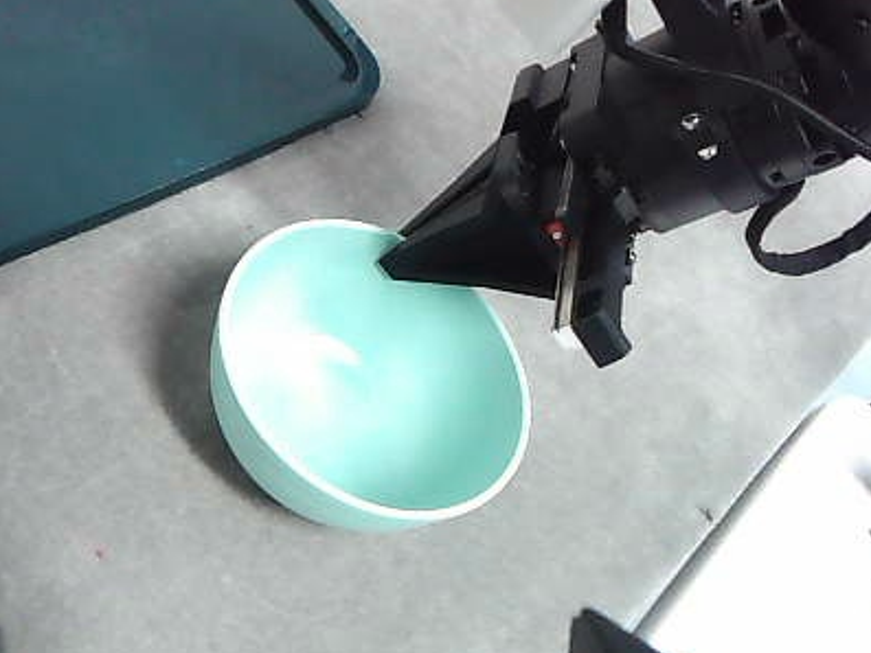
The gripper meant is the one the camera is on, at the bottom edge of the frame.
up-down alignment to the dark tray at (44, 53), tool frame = up 62 mm
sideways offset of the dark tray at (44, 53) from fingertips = left 104 mm
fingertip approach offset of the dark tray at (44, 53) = 336 mm
